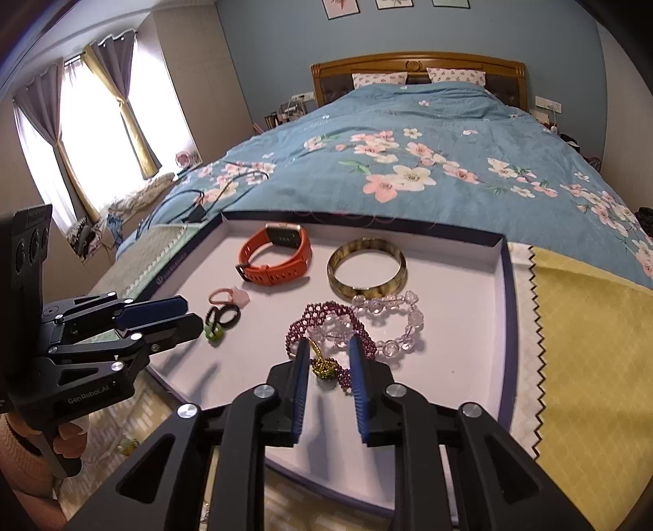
Is the camera more than 37 centimeters away from the spot at <227, 262>? Reply YES or NO. Answer: NO
which of the spot at <405, 373> and the spot at <362, 460> does the camera see from farther away Answer: the spot at <405, 373>
Need the closer of the spot at <274, 338> and the spot at <313, 264> to the camera. Answer: the spot at <274, 338>
